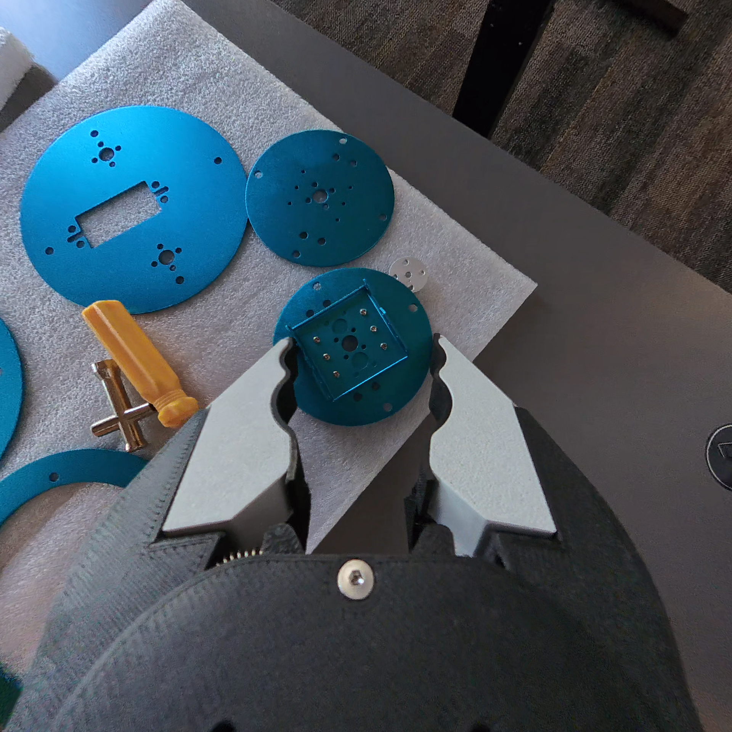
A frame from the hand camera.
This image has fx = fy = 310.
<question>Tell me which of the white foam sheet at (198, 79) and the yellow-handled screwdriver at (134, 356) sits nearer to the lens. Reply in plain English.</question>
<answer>The white foam sheet at (198, 79) and the yellow-handled screwdriver at (134, 356) differ in depth, and the closer of them is the yellow-handled screwdriver.</answer>
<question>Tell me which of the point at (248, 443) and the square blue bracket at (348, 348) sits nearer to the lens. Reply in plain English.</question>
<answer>The point at (248, 443) and the square blue bracket at (348, 348) differ in depth, and the closer of them is the point at (248, 443).</answer>
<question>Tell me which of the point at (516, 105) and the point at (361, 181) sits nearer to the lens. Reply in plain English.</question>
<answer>The point at (516, 105) and the point at (361, 181) differ in depth, and the closer of them is the point at (361, 181).</answer>
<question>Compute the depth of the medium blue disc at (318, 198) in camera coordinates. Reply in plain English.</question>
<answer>Seen from the camera, the medium blue disc at (318, 198) lies at a depth of 0.167 m.</answer>
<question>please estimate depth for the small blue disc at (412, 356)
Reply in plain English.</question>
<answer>Along the camera's viewing axis, the small blue disc at (412, 356) is 0.148 m out.</answer>
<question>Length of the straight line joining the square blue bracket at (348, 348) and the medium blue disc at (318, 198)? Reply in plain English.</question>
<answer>The distance separating the square blue bracket at (348, 348) and the medium blue disc at (318, 198) is roughly 0.086 m.</answer>
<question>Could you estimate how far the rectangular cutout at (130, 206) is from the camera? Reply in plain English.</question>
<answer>In this image, the depth of the rectangular cutout at (130, 206) is roughly 0.166 m.</answer>
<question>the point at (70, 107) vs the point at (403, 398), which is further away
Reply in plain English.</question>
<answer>Between the point at (70, 107) and the point at (403, 398), the more distant from the lens is the point at (70, 107).</answer>
